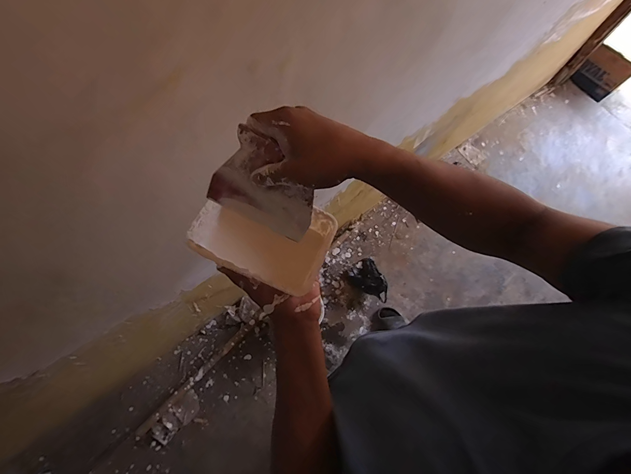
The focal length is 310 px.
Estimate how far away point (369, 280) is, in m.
1.35
